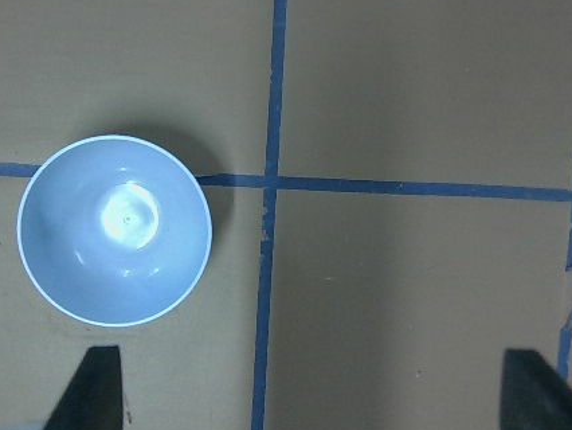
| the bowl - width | 13.7 centimetres |
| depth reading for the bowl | 49.1 centimetres |
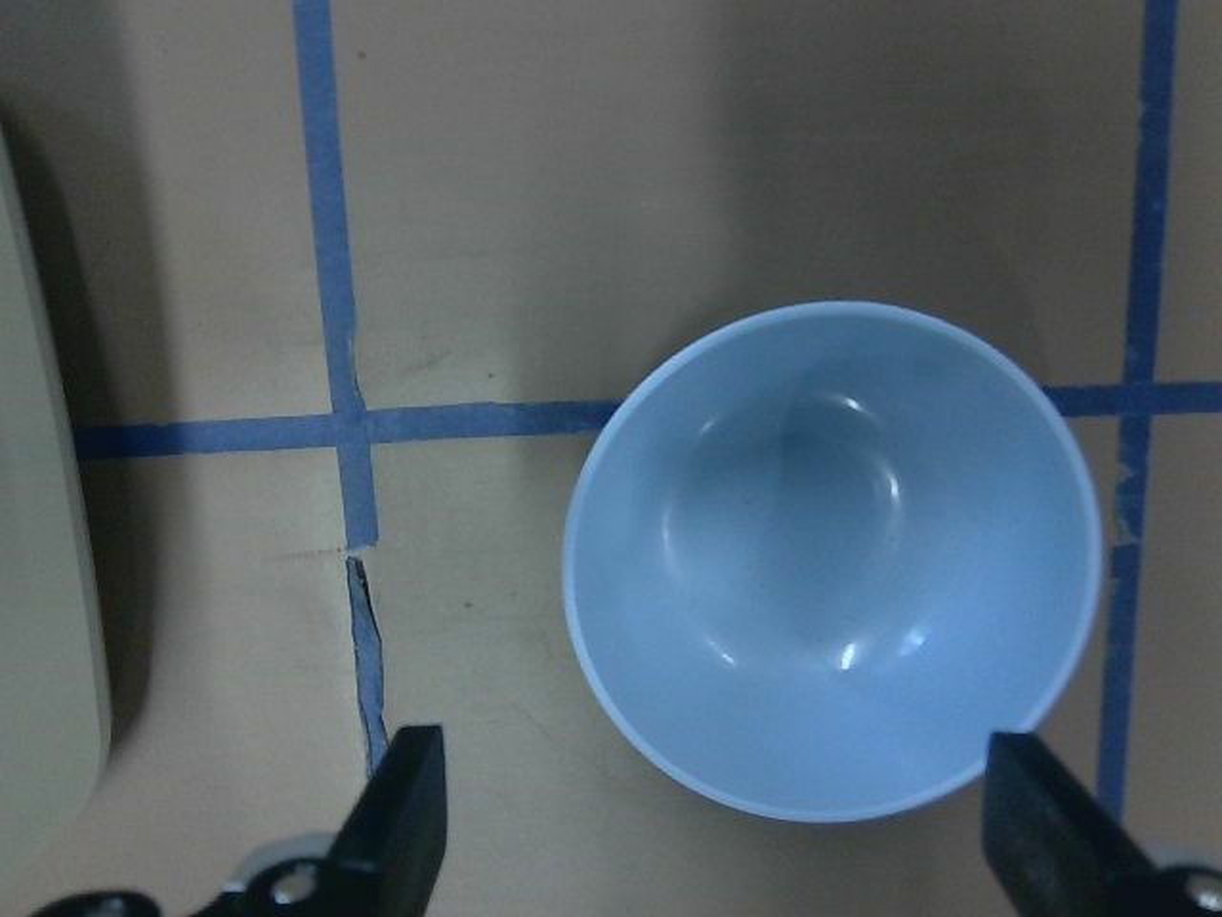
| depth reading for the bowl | 27.4 centimetres |
